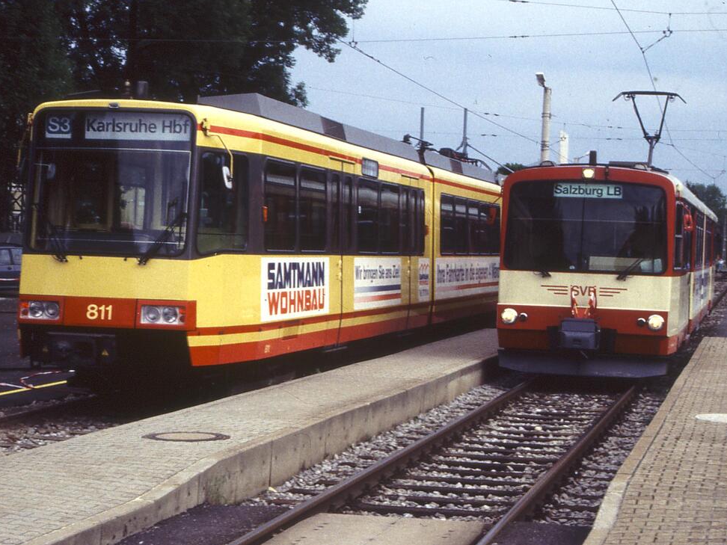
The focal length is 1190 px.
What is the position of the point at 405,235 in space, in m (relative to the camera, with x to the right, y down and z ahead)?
(0.63, -0.57, 18.04)

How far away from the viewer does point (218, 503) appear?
26.9 feet

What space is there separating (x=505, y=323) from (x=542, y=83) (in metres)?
16.2

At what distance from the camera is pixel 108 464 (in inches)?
325

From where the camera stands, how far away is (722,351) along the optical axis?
66.8 feet

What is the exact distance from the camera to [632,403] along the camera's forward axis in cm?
1490

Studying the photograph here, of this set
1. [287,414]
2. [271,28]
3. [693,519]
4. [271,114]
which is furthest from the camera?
[271,28]

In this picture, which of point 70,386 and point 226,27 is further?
point 226,27

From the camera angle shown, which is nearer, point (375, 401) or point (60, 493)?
point (60, 493)

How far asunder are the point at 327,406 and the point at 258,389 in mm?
2294

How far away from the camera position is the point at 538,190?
15.5m

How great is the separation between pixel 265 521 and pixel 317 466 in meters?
2.20

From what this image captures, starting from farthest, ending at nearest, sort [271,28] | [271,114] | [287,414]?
[271,28] → [271,114] → [287,414]

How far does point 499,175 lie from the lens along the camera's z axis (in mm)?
26879

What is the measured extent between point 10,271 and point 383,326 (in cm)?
2128

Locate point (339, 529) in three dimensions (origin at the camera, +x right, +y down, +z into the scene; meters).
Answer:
(-0.16, 1.67, 7.73)

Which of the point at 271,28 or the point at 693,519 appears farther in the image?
the point at 271,28

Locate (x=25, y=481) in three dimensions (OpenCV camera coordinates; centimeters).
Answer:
(-218, 135, 769)

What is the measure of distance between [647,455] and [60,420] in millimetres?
5786

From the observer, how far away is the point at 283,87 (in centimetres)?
4192

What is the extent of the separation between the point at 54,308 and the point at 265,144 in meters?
2.78

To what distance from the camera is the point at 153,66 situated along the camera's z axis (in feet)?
128

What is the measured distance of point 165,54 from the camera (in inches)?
1522
